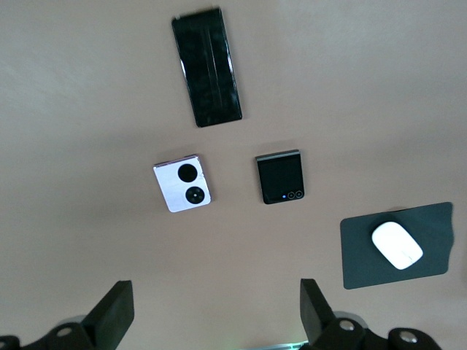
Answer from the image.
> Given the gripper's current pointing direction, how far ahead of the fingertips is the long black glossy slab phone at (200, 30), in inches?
9.9 inches
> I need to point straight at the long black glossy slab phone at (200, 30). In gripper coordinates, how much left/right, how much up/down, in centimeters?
4.0 centimeters to the left, 24.7 centimeters up
